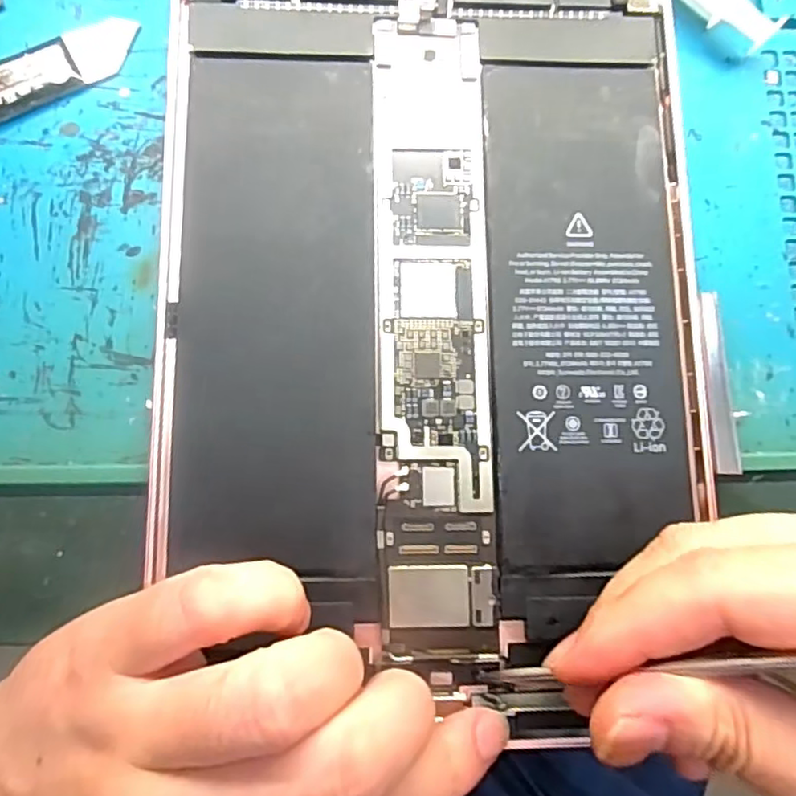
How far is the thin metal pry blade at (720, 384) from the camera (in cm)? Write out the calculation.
Edges: (705, 291), (729, 476)
Actual size ≈ 5.9 cm
Size in the image = √((729 − 705)² + (476 − 291)²) = 187 px
Focal length ≈ 600 px
Distance from the camera = focal length × actual size ÷ size in the image = 600 × 5.9 ÷ 187 = 18.9 cm
